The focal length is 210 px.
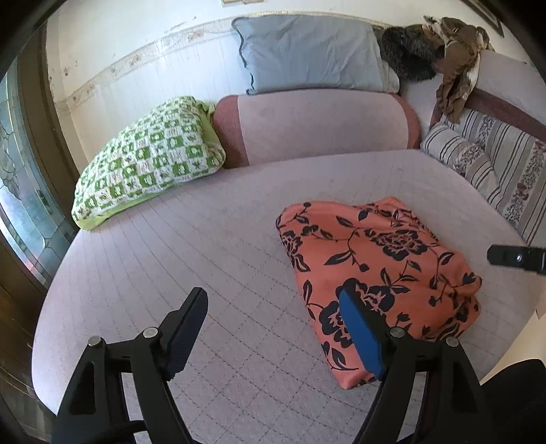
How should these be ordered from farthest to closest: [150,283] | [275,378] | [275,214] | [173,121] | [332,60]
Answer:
[332,60] → [173,121] → [275,214] → [150,283] → [275,378]

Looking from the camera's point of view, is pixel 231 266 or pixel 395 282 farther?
pixel 231 266

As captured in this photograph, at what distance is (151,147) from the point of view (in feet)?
1.503

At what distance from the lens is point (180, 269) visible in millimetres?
327

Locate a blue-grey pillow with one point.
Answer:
(310, 54)

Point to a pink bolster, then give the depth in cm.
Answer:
[317, 126], 59.8 cm

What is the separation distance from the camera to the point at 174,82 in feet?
2.133

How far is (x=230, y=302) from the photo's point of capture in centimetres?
27.4

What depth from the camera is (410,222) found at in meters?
0.280

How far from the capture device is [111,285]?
1.018 feet

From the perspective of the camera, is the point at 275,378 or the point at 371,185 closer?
the point at 275,378

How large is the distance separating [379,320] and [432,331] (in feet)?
0.475

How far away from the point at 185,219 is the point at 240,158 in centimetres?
29.7

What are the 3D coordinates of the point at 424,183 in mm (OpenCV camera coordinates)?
(408, -136, 445)

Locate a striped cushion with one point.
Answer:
[458,153]

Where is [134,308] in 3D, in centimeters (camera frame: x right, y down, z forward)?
(-22.3, 12.0, 27.1)

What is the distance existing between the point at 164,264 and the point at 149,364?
32.6 cm

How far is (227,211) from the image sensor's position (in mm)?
438

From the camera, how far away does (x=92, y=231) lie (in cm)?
46.5

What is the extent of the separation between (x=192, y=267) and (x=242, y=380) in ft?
0.662
